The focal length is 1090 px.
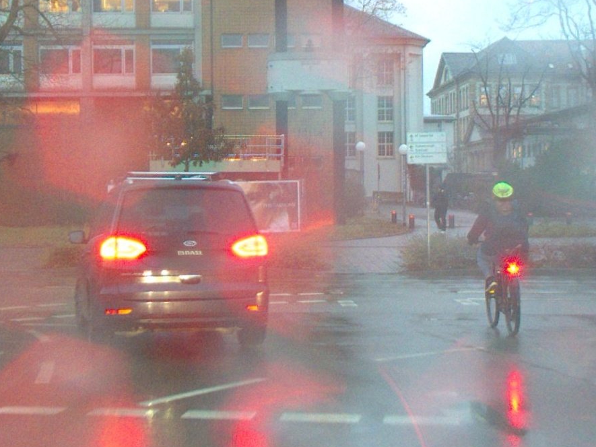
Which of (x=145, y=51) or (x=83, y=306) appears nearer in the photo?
(x=83, y=306)

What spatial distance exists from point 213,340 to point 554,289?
160 inches

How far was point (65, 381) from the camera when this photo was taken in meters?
10.0

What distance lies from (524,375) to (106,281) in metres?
4.85

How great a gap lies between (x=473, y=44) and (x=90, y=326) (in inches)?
2290

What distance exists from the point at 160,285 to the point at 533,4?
172 feet

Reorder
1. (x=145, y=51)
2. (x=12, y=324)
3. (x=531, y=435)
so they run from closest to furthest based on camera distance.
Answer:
(x=12, y=324), (x=531, y=435), (x=145, y=51)

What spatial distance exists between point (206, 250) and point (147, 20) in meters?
57.8

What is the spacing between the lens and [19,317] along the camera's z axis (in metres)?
10.0

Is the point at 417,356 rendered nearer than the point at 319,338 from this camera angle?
No

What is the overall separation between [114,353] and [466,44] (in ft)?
191

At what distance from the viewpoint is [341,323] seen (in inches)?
415

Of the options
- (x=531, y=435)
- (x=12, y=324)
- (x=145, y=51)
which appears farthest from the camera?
(x=145, y=51)

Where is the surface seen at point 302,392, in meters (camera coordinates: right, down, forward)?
(0.04, 1.55, 10.50)

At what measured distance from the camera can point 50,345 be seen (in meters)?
10.1

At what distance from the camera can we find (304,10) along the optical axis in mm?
66637

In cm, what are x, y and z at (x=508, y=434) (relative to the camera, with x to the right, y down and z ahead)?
(233, 223, 1217)

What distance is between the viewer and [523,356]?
12134 millimetres

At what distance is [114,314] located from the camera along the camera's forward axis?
10309 millimetres

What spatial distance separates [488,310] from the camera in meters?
12.2

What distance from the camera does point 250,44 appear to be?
66663 millimetres

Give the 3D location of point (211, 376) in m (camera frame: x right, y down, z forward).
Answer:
(-0.82, 1.38, 10.37)
